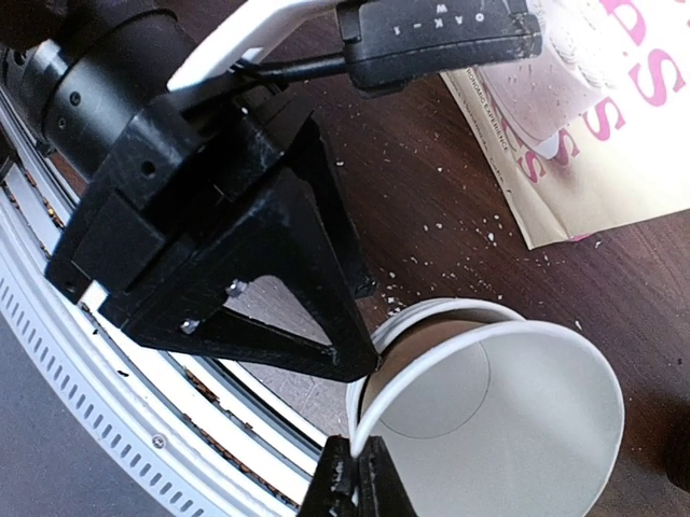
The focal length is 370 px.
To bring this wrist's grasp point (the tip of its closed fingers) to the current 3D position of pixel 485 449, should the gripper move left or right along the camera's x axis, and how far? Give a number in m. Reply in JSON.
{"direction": "right", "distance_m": 0.055}

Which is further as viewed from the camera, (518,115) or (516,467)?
(518,115)

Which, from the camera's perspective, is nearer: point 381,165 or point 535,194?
point 535,194

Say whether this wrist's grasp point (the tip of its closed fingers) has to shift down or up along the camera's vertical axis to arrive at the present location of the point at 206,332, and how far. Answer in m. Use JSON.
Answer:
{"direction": "up", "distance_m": 0.032}

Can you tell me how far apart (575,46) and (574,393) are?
0.132m

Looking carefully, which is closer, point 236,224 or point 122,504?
point 236,224

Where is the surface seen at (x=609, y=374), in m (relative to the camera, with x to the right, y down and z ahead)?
(0.074, 0.034, 0.082)

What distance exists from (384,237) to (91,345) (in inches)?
9.68

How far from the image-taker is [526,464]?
110mm

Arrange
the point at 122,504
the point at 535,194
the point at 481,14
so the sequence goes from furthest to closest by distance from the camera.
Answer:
1. the point at 122,504
2. the point at 535,194
3. the point at 481,14

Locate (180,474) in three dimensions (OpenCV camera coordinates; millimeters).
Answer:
(-131, 170, 228)

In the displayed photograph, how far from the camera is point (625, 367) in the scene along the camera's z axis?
9.65 inches

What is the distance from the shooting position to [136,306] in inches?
3.30

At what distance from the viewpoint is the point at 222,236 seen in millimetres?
75

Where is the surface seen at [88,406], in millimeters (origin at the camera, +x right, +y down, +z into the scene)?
(-215, 125, 230)

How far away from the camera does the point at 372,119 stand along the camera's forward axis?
0.850 feet

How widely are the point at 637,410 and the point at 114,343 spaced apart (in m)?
0.452

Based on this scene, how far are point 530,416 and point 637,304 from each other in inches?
8.85

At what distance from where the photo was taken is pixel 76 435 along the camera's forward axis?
0.741 ft

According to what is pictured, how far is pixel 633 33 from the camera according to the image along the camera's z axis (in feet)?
0.273

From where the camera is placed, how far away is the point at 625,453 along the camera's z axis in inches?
9.34

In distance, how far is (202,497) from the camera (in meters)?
0.226

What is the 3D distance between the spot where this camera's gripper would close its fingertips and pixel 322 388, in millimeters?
154

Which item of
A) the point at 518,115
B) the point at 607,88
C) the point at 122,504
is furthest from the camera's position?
the point at 122,504

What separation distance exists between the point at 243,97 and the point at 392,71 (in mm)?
38

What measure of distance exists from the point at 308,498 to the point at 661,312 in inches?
13.82

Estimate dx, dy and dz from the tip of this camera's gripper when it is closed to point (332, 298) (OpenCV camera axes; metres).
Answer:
(-0.006, -0.043, 0.003)
